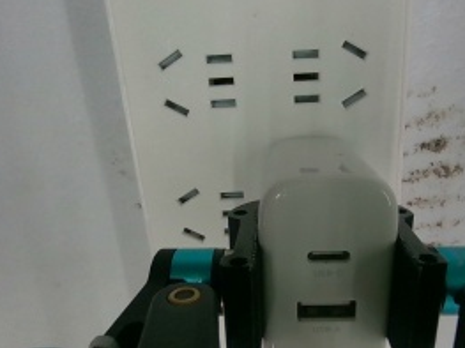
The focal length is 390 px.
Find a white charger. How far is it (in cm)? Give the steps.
Position in the image: (327, 205)
Opposite edges: (264, 257), (391, 257)
Size in the image = 391 - 264 = 127 px
Actual size: about 2.8 cm
Distance = focal length * actual size / size in the image = 390 * 2.8 / 127 = 8.6 cm
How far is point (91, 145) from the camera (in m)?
0.148
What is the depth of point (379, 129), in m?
0.119
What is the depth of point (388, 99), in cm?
11.6
